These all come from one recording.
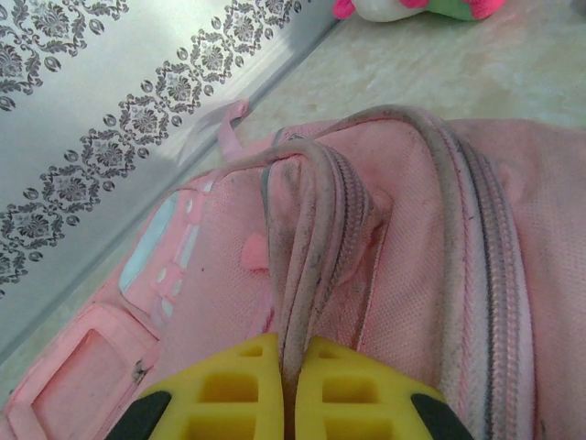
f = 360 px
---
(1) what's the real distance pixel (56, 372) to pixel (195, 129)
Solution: About 32.8 cm, straight-line.
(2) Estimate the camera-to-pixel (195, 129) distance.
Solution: The camera is 49.5 cm from pixel (195, 129).
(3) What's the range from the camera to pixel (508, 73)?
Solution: It's about 34.5 cm away.
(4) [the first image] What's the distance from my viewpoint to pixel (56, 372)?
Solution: Roughly 29.1 cm from the viewpoint.
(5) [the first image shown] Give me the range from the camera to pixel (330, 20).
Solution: Close to 56.0 cm.
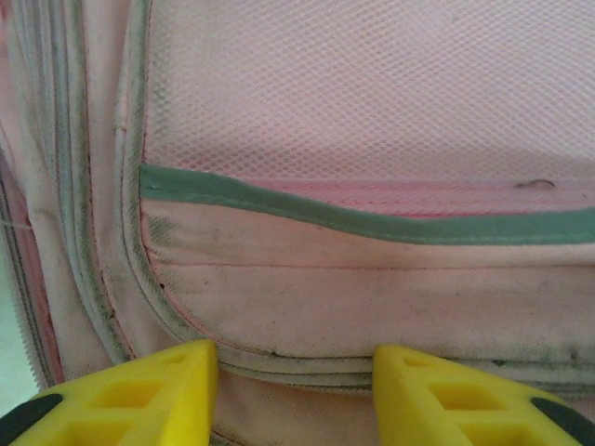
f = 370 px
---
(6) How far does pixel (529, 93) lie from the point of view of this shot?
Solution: Roughly 9.4 cm from the viewpoint.
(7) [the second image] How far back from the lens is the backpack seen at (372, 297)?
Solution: Close to 9.9 cm.
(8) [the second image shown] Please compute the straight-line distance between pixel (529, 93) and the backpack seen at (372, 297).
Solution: I get 6.8 cm.
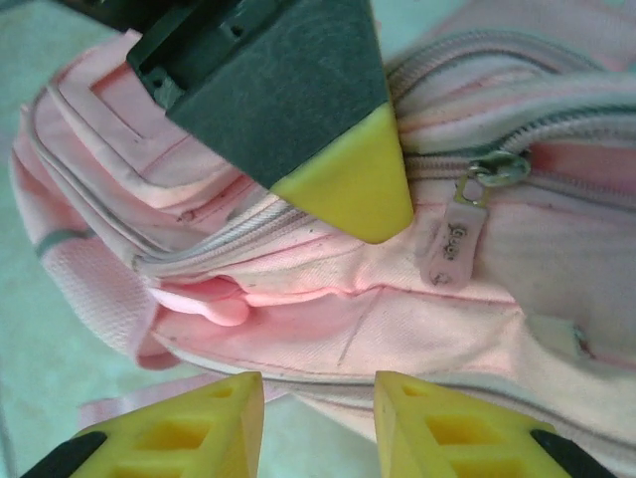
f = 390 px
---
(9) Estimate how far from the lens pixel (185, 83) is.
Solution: It's about 10.4 cm away.
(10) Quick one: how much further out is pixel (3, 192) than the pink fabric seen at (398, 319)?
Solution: My estimate is 15.8 cm.
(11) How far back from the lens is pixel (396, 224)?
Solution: Looks like 10.9 cm.
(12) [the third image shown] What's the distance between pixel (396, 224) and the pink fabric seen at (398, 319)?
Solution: Around 4.1 cm, point to point.
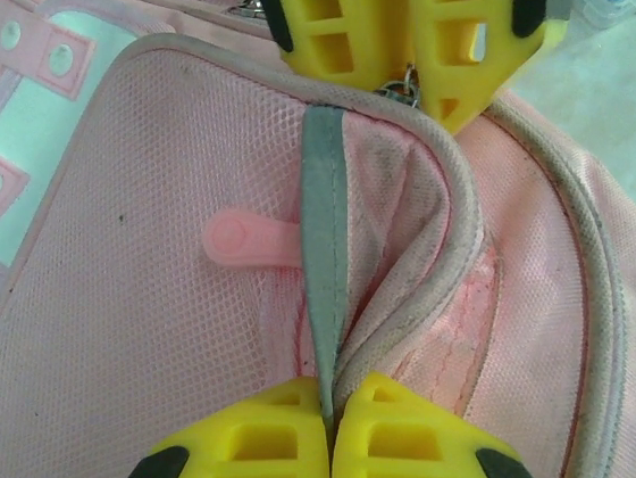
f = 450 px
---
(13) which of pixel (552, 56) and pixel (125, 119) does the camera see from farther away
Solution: pixel (552, 56)
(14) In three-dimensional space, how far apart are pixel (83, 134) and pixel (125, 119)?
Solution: My estimate is 1.6 cm.
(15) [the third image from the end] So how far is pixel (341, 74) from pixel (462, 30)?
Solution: My estimate is 3.3 cm.
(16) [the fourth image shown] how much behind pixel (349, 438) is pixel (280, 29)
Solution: 3.9 cm farther.
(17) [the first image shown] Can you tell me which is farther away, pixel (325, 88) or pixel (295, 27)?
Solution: Looks like pixel (295, 27).
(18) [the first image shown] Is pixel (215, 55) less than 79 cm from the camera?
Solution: Yes
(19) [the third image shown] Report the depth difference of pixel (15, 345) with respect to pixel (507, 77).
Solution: That's about 12.9 cm.
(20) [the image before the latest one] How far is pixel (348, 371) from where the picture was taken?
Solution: Roughly 14.0 cm from the viewpoint.
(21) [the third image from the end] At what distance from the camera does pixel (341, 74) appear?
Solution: 9.4 cm.
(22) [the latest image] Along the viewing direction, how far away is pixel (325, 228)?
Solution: About 9.3 cm.
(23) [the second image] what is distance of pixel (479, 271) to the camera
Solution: 10.1 cm from the camera.
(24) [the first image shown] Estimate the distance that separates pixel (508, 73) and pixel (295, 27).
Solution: Around 30.7 cm, point to point.
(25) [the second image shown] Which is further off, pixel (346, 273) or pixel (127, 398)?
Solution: Pixel (346, 273).
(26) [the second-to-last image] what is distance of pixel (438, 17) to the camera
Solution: It's roughly 34.9 cm from the lens.
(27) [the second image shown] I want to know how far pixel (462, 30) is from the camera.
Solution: It's 9.2 cm away.
